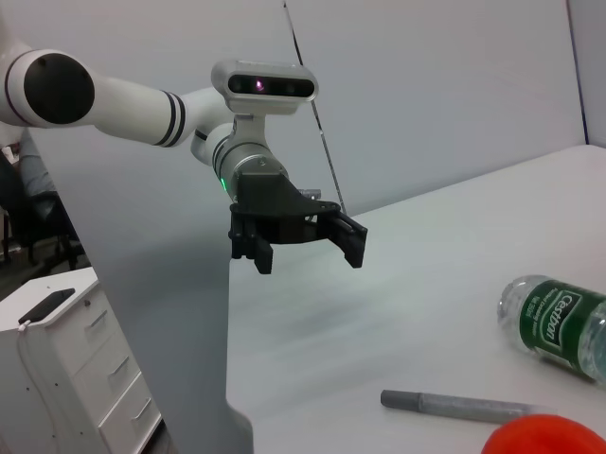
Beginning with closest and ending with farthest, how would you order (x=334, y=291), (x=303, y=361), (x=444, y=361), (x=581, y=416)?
(x=581, y=416), (x=444, y=361), (x=303, y=361), (x=334, y=291)

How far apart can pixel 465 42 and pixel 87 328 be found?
50.98 inches

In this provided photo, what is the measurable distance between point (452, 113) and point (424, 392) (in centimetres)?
55.8

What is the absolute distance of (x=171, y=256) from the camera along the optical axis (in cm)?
90.0

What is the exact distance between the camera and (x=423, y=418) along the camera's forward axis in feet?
1.442

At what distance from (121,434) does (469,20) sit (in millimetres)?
1445

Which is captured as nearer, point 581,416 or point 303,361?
point 581,416

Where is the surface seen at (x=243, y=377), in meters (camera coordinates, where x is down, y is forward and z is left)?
(0.147, 0.566, 0.065)

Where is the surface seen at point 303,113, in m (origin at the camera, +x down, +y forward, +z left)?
(-0.174, 0.873, 0.009)

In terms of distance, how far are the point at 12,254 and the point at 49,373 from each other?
2.030 metres

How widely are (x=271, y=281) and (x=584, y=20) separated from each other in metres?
0.586

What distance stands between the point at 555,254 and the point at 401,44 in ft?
1.308

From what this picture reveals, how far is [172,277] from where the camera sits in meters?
0.911

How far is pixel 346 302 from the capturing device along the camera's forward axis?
653mm

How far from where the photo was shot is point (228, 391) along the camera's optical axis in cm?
55.3

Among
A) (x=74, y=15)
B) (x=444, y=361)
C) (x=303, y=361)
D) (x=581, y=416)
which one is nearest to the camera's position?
(x=581, y=416)

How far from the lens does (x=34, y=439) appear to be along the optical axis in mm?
1590

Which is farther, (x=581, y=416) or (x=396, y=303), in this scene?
(x=396, y=303)

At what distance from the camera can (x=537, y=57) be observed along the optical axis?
34.63 inches

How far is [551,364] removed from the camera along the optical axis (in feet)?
1.498

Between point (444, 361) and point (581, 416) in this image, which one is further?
point (444, 361)

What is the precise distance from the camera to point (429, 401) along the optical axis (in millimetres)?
439

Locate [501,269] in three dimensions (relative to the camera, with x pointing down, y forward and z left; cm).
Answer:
(4.4, 62.3, -20.7)
